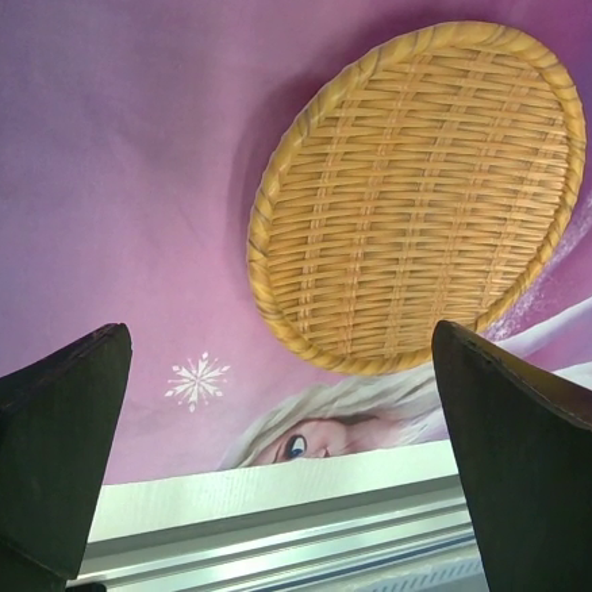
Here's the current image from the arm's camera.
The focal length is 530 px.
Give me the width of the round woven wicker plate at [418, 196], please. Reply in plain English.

From the image, the width of the round woven wicker plate at [418, 196] is estimated at 17.1 centimetres.

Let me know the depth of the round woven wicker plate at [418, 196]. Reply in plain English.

The round woven wicker plate at [418, 196] appears at a camera distance of 25.4 centimetres.

